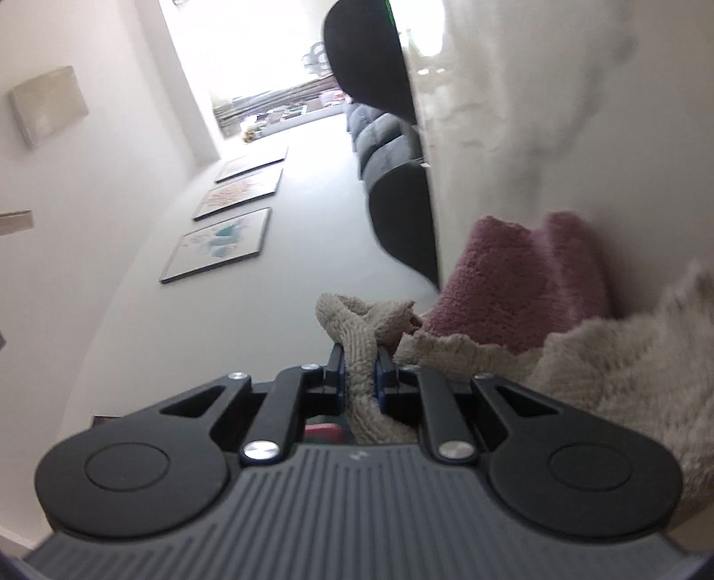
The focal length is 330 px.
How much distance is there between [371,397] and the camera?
95mm

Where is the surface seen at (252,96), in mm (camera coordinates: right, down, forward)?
(-1419, -2398, 3815)

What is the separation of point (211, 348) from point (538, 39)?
1.371 metres

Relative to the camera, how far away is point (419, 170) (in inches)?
41.01

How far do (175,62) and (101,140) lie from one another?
154.3cm

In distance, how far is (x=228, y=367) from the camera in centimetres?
114.2

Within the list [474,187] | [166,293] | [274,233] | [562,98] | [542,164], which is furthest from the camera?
[274,233]

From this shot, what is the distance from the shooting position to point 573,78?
8.7 cm

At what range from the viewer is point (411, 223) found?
1.164m

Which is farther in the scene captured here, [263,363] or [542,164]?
[263,363]

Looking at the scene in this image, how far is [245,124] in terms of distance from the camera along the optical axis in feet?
12.969

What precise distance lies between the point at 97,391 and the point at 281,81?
4059 millimetres

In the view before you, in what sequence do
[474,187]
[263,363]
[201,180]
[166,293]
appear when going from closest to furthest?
[474,187], [263,363], [166,293], [201,180]

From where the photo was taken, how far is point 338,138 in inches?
116.45

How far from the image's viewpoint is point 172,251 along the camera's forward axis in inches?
76.32

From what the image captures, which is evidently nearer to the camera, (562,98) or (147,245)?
(562,98)

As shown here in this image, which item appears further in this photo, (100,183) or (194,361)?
(100,183)

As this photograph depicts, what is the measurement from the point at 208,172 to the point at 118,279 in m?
1.779

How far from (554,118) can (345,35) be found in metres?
0.984

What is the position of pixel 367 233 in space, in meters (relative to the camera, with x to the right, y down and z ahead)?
(0.046, -0.211, 1.661)

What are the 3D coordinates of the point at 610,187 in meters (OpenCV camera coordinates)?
(0.091, -0.032, 0.092)

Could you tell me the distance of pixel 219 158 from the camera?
138.87 inches

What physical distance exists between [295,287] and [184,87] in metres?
3.048
